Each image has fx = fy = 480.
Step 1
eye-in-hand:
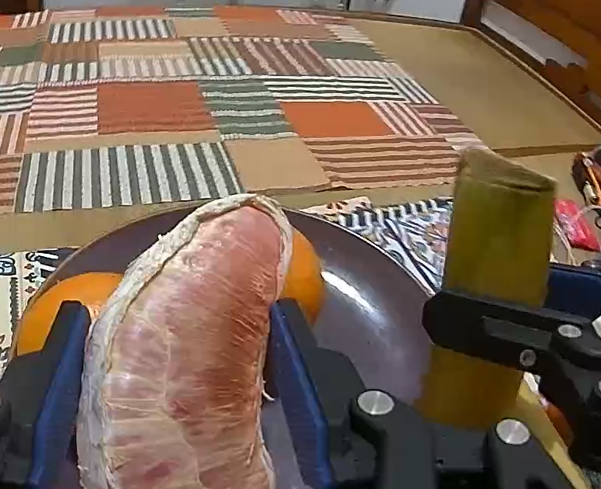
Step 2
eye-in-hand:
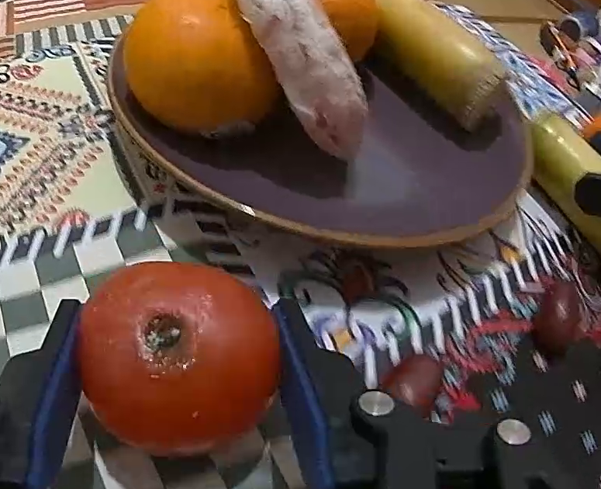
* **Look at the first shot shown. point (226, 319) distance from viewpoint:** 11cm
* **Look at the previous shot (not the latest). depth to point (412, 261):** 29cm
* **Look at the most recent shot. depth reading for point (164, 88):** 15cm
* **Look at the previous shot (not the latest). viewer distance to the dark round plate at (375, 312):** 24cm
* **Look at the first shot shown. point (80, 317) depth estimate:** 10cm
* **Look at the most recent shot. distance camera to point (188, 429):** 9cm
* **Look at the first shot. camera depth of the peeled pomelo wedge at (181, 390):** 10cm
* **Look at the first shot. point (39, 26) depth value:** 90cm
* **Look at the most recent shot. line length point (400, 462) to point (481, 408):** 9cm
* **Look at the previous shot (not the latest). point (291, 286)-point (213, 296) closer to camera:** point (213, 296)
